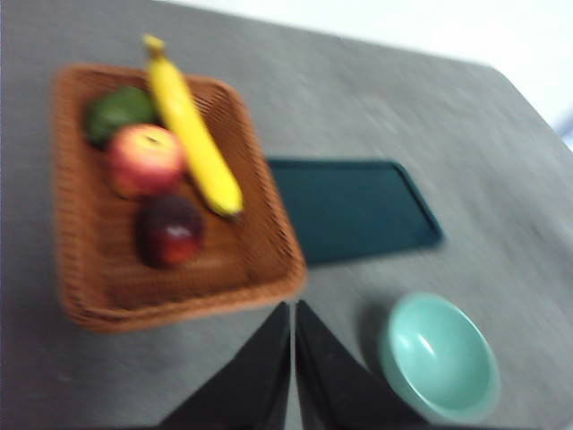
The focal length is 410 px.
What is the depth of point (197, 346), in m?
0.361
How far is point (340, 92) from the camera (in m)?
0.718
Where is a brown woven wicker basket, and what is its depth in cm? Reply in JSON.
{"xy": [259, 269], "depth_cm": 40.2}
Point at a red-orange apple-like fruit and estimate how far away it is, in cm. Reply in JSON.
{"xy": [144, 159], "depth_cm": 36.7}
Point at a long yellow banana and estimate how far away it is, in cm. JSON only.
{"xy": [192, 133], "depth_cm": 42.9}
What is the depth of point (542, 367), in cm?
51.4
